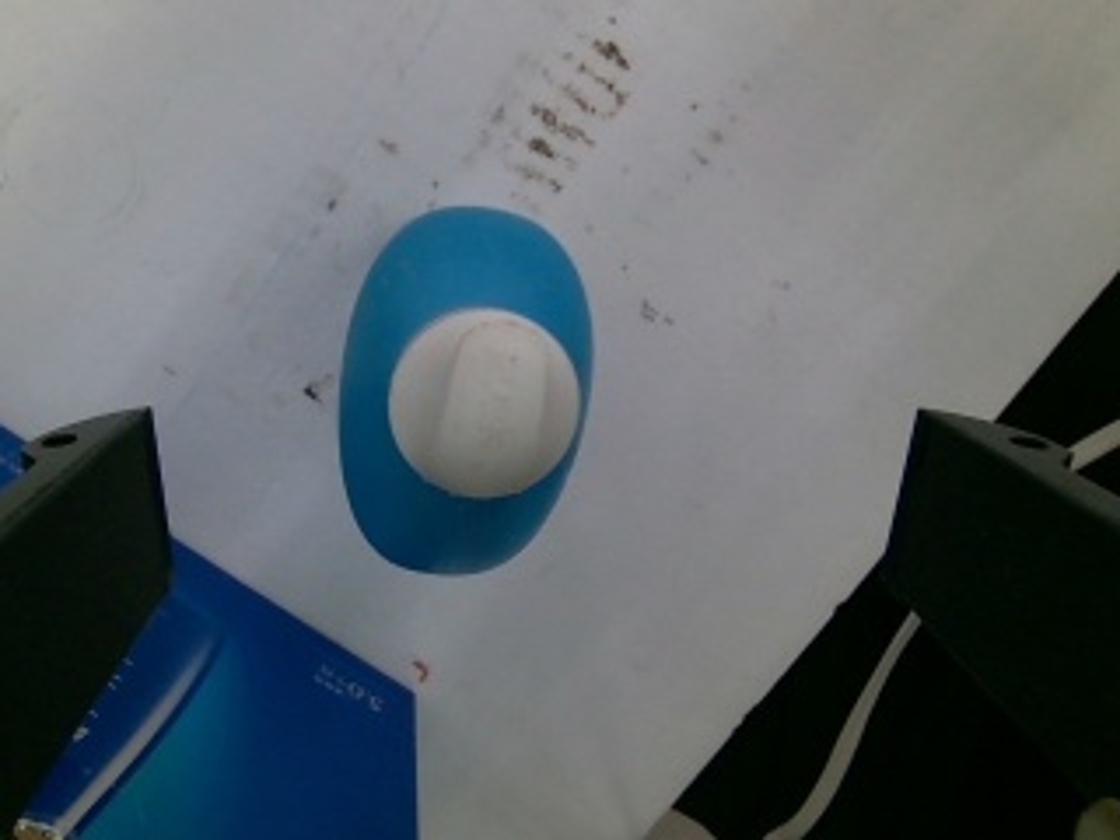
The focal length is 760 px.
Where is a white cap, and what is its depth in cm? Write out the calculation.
Position in the image: (488, 393)
Opposite edges: (418, 337), (551, 471)
Size in the image = sqrt((551 - 418)**2 + (471 - 337)**2) = 189 px
True size ~ 3.2 cm
Depth = focal length * true size / size in the image = 760 * 3.2 / 189 = 12.9 cm
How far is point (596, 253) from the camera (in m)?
0.32
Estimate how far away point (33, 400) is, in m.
0.31
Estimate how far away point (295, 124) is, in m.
0.29
